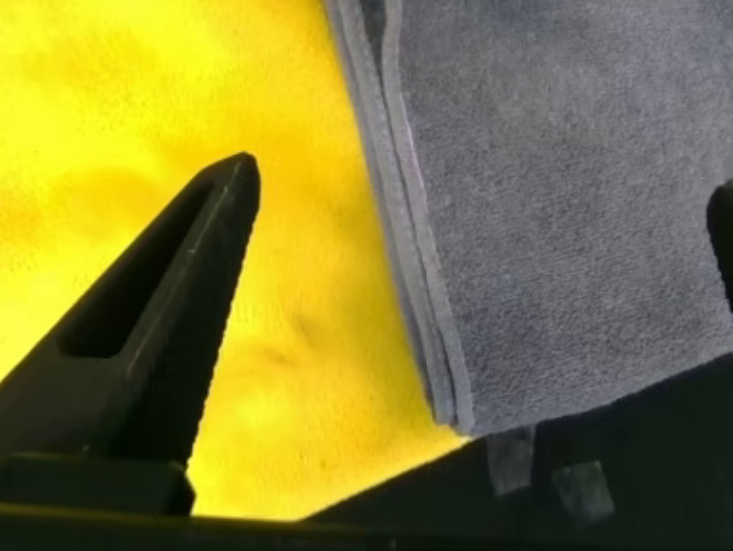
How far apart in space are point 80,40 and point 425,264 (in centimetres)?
12.8

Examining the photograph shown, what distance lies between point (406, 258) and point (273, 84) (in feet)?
0.237

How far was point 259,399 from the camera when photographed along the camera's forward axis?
0.710 feet

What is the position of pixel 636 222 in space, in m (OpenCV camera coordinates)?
(0.099, -0.019, 0.217)

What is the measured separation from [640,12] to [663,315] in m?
0.110

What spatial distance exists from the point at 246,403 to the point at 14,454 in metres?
0.153

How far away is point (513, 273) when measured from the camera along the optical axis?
20.5 cm

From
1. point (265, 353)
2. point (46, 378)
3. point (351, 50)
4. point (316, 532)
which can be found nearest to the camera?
point (316, 532)

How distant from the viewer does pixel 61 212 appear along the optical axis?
201 mm

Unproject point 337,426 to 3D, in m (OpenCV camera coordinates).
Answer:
(-0.010, 0.053, 0.221)

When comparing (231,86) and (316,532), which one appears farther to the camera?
(231,86)

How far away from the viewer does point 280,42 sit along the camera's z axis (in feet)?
0.661

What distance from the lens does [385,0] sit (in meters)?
0.185

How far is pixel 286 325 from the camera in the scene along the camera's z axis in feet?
0.706

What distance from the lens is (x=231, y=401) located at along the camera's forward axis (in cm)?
21.5

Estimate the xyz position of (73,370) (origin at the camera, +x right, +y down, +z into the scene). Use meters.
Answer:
(-0.035, 0.011, 0.078)

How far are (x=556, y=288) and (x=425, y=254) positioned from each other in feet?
0.161

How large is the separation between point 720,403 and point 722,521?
5.1cm

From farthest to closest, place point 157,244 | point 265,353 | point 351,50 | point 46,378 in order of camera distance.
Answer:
point 265,353, point 351,50, point 157,244, point 46,378

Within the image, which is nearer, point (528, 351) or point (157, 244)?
point (157, 244)

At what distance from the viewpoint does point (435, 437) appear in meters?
0.225

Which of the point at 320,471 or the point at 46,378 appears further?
the point at 320,471

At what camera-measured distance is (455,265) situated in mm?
201
